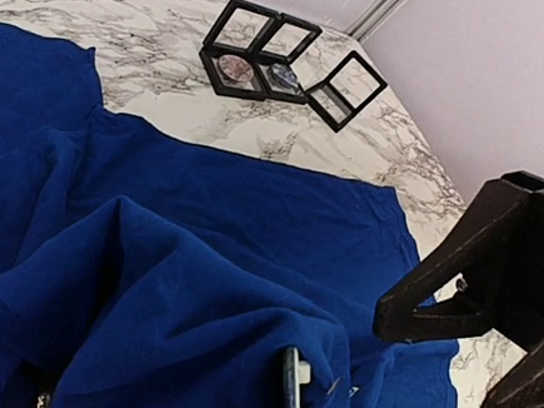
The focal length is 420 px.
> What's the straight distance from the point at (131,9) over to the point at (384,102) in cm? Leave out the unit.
45.6
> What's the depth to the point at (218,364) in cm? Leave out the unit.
10.5
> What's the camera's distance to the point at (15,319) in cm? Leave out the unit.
13.8
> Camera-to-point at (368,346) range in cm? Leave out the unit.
35.7
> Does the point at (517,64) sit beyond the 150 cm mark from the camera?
no
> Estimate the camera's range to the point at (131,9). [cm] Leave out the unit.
43.7
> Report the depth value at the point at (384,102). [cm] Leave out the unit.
71.2
